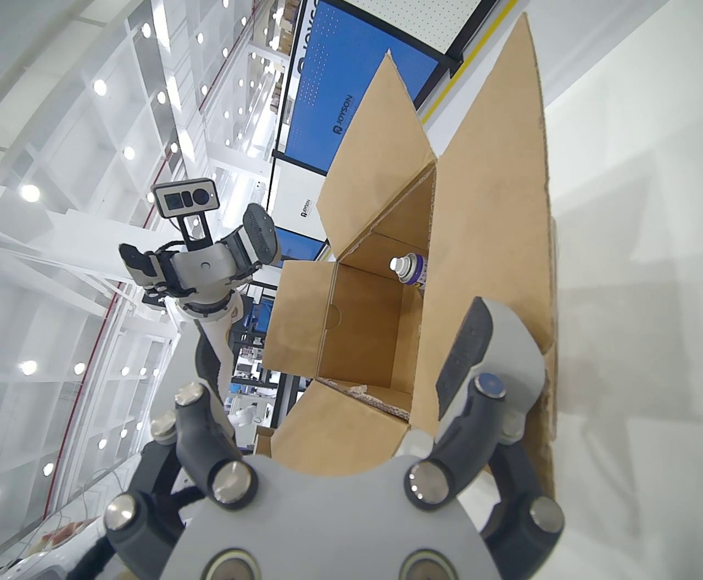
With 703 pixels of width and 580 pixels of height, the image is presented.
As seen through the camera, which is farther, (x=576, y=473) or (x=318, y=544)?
(x=576, y=473)

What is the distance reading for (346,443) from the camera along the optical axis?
9.09 inches

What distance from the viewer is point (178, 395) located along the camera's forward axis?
76mm

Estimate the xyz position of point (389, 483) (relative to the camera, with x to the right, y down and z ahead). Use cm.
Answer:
(1.0, 4.1, 5.7)

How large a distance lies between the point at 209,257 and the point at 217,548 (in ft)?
0.861

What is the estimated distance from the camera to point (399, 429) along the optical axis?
19.5cm

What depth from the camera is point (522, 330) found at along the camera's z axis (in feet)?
0.260

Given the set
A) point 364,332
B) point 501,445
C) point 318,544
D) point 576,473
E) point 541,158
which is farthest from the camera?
point 364,332

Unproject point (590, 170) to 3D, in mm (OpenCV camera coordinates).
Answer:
(254, -126, 246)

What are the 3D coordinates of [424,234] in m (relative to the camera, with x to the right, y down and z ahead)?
(0.114, -0.080, 0.364)

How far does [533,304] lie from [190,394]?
12.1cm

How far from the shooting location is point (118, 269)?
3.381m

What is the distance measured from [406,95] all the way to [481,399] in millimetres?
280

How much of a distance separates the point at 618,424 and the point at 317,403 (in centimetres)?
30.4

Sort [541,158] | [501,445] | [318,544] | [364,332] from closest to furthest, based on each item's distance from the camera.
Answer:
[318,544] < [501,445] < [541,158] < [364,332]

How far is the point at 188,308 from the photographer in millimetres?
320

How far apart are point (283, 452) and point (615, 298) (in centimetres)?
38.2

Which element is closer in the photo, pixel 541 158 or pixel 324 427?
pixel 541 158

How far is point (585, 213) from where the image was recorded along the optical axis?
0.812 ft

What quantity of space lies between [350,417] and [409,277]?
0.631ft

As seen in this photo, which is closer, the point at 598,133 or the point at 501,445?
the point at 501,445

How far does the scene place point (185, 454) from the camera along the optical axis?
2.51 inches

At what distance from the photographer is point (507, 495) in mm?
66
